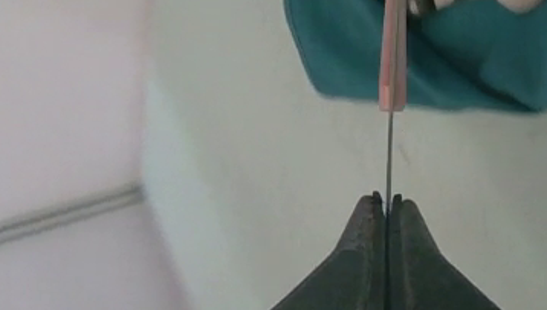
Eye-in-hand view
> Does the point at (x=449, y=64) appear closer to the camera than the point at (x=219, y=78) in this picture?
(a) No (b) Yes
b
> Does the point at (x=524, y=292) appear closer to the camera than the point at (x=48, y=263) in this picture?
(a) Yes (b) No
a
> Does the point at (x=260, y=229) appear closer to the camera than the point at (x=263, y=104) in this picture?
(a) Yes (b) No
b
> In the actual world, the point at (x=219, y=78) is how far from the point at (x=524, y=292)?
(a) 956 mm (b) 436 mm
b
